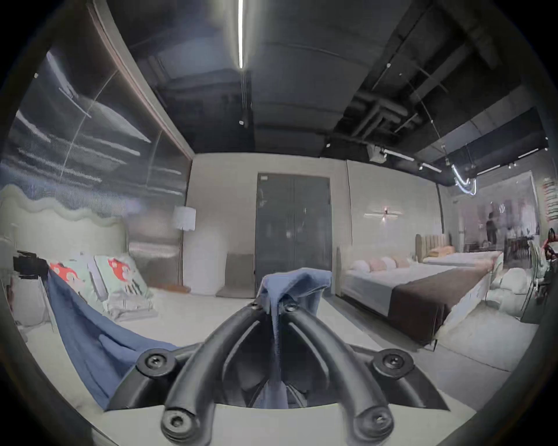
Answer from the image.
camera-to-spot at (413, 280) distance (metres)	1.5
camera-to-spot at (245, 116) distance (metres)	1.9
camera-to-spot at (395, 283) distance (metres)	1.5
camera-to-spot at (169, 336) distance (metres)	0.6
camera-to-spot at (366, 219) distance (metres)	3.2
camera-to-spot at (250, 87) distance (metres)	1.6
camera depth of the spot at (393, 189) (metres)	3.3
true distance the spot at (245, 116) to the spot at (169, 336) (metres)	2.4
